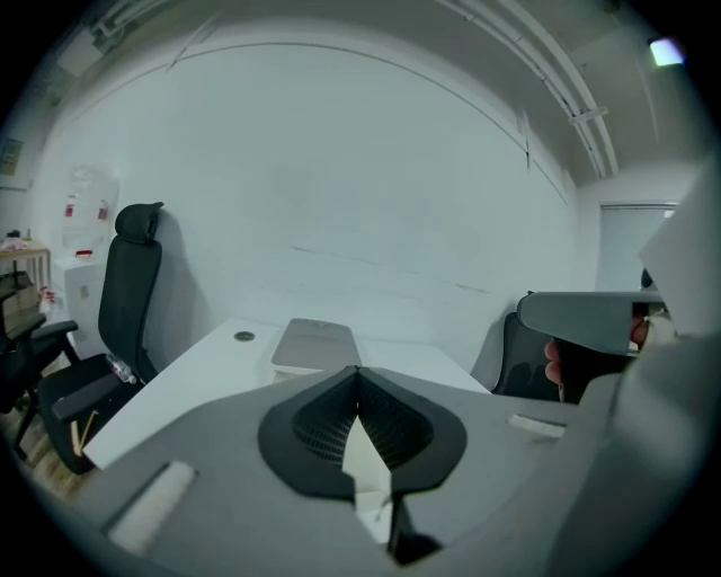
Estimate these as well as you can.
which is deeper the surface at [328, 194] or the surface at [366, 307]
Answer in a sentence.
=> Of the pair the surface at [328, 194] and the surface at [366, 307], the one farther out is the surface at [366, 307].
which is deeper the surface at [264, 340] or the surface at [269, 283]
Answer in a sentence.
=> Of the pair the surface at [264, 340] and the surface at [269, 283], the one farther out is the surface at [269, 283].
Would the surface at [240, 158] be more than 25 cm from the camera in this shot?
=> yes
please estimate depth for the surface at [389, 281]
(in centimeters) Answer in a sentence.
=> The distance between the lens and the surface at [389, 281] is 67.9 cm.
Between the surface at [240, 158] and the surface at [328, 194], how far is it? (in centimeters) Answer in a sentence.
=> The vector from the surface at [328, 194] to the surface at [240, 158] has a length of 37.9 cm.
How far off is the surface at [237, 153] from whoever took this picture? (in centimeters) Answer in a sentence.
=> The range from the camera to the surface at [237, 153] is 46.1 cm.
